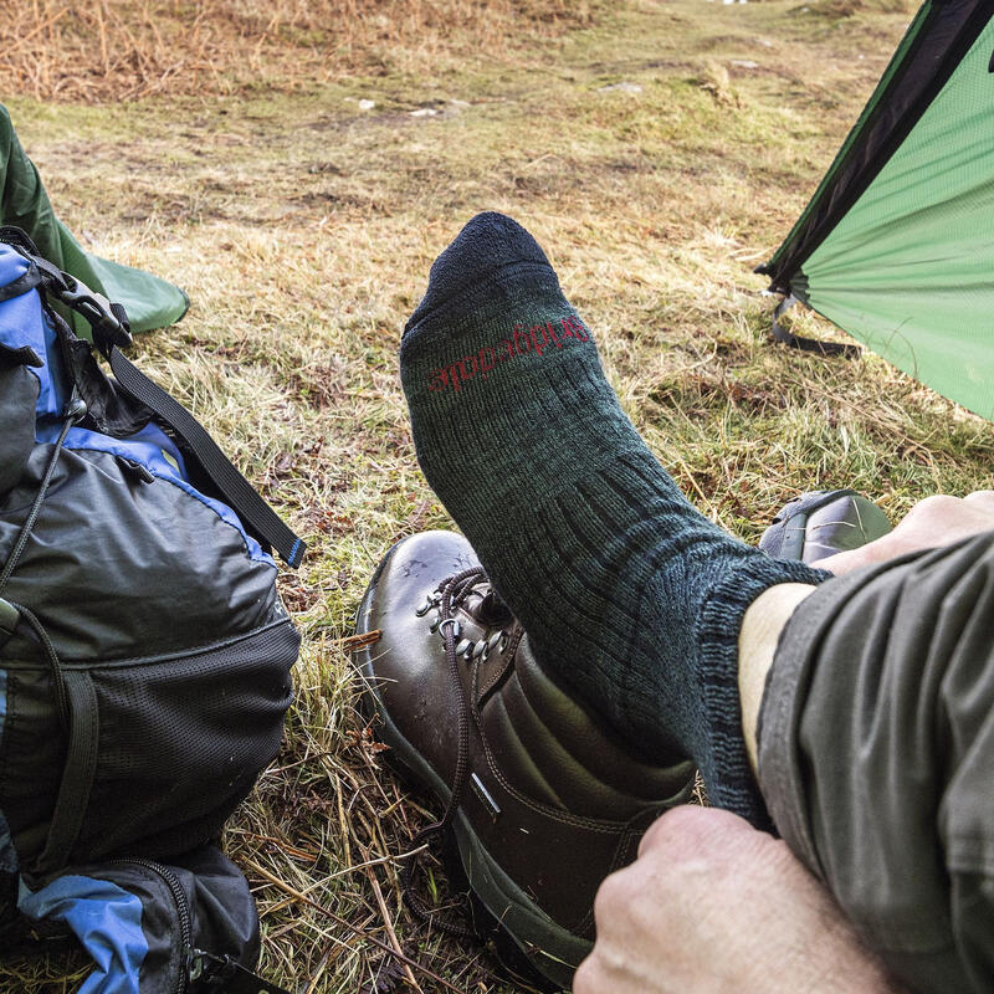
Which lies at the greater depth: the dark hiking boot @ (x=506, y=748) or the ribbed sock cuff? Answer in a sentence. Between the dark hiking boot @ (x=506, y=748) and the ribbed sock cuff, the more distant from the lens is the dark hiking boot.
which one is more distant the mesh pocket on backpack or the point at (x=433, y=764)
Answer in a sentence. Ranking the mesh pocket on backpack and the point at (x=433, y=764) by depth, the farther comes out as the point at (x=433, y=764).
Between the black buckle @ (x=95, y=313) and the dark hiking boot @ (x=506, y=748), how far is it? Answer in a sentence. The Euclidean distance from the dark hiking boot @ (x=506, y=748) to the black buckle @ (x=95, y=313) measures 32.8cm.
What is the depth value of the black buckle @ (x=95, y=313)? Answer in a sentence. The black buckle @ (x=95, y=313) sits 58.2cm from the camera.
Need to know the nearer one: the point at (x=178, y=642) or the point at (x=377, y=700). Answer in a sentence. When the point at (x=178, y=642) and the point at (x=377, y=700) are compared by distance to the camera, the closer is the point at (x=178, y=642).
